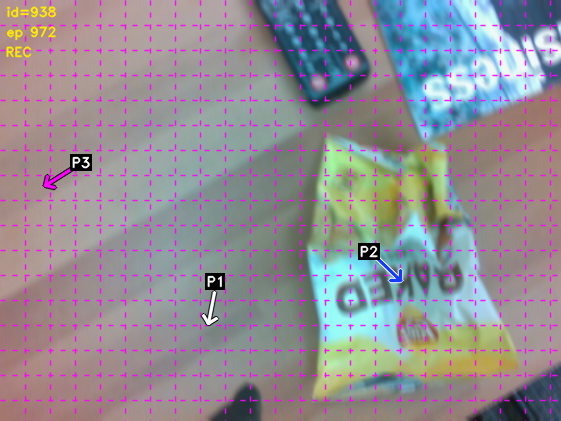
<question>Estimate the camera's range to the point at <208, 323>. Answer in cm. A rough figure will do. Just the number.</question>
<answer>35</answer>
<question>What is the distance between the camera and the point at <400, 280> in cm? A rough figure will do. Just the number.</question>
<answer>32</answer>
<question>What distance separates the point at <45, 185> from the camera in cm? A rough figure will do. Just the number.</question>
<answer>34</answer>
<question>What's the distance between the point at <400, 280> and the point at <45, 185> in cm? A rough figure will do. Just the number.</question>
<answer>23</answer>
